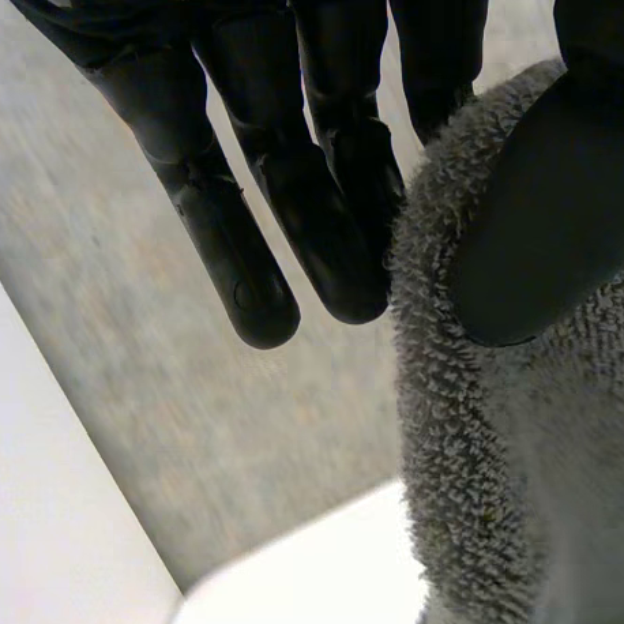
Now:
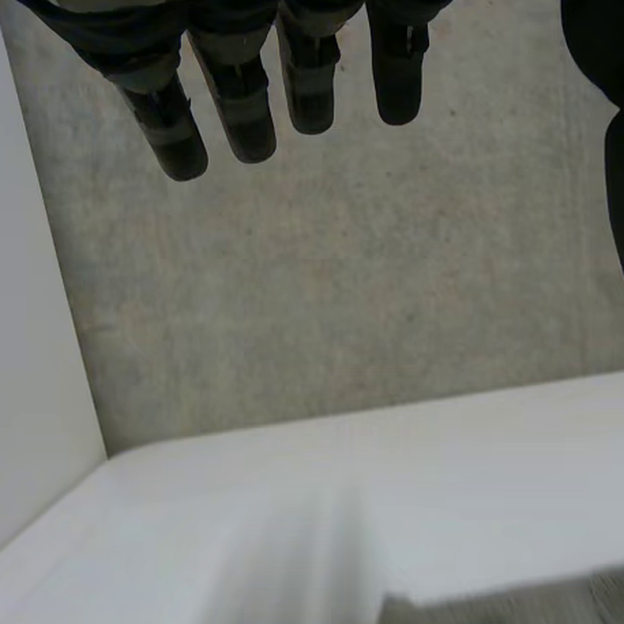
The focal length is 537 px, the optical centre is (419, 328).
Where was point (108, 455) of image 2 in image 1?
[182, 593]
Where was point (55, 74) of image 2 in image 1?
[58, 319]
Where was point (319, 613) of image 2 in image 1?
out of view
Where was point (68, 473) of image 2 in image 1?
[161, 618]
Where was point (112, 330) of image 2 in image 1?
[156, 495]
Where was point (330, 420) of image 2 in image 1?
[346, 508]
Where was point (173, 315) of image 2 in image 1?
[200, 467]
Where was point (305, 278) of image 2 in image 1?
[293, 406]
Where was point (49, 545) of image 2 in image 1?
out of view
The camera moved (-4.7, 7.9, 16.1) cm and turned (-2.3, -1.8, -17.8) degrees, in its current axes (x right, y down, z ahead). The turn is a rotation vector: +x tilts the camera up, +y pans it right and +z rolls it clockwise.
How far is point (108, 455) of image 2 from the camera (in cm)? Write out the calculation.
In image 1: (182, 593)
Lens distortion: small
With the camera's turn undone = (182, 593) rotated by (2.3, 1.8, 17.8) degrees = (141, 484)
Shift in x = 141 - 108 = 33 px
Pixels from centre = 141 - 419 = -278 px
Depth = (focal length * move right - pixels from centre * move ahead) / shift = (537 * (-4.7) - (-278) * 16.1) / 33 = (-2523.9 - (-4475.8)) / 33 = 1951.9 / 33 = 59.1 cm
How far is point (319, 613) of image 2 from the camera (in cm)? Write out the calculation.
In image 1: out of view, so can't triangulate
Estimated depth ≈ 28.9 cm
